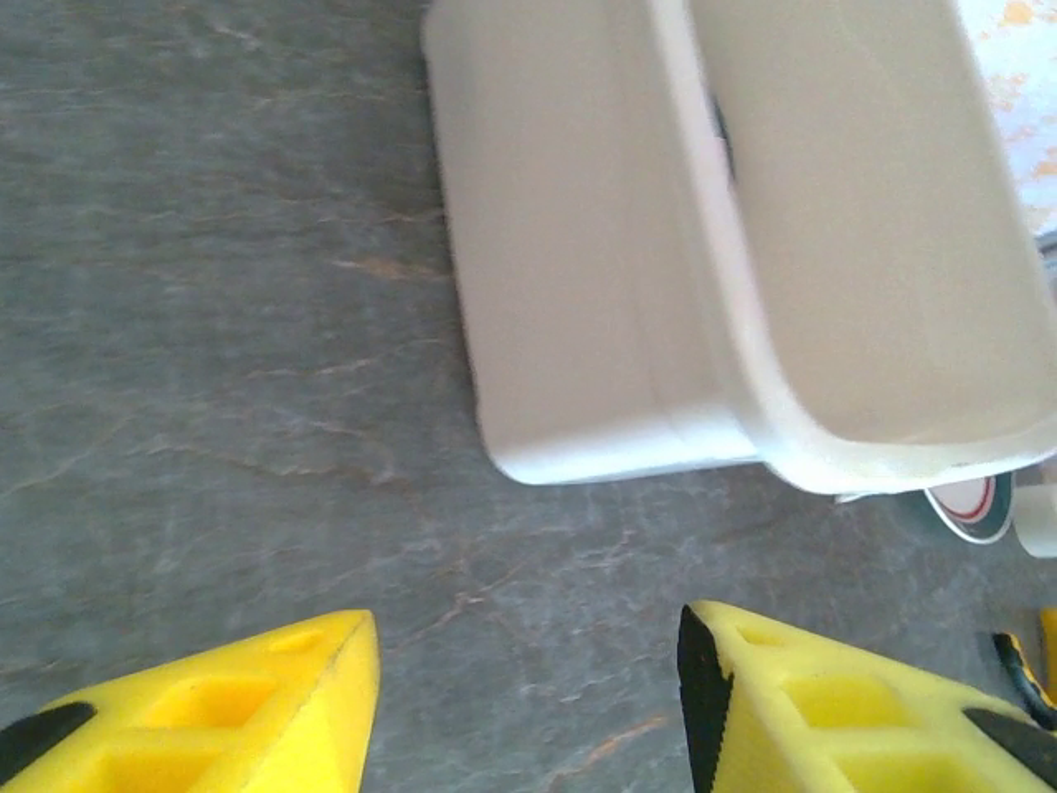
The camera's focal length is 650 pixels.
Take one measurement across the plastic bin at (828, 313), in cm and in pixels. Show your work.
Actual size ~ 27.0 cm
Edges: (453, 246), (1033, 246)
Size in the image = 1033 - 453 = 580 px
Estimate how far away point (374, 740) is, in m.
0.263
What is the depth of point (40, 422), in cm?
23.0
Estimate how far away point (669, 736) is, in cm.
34.0
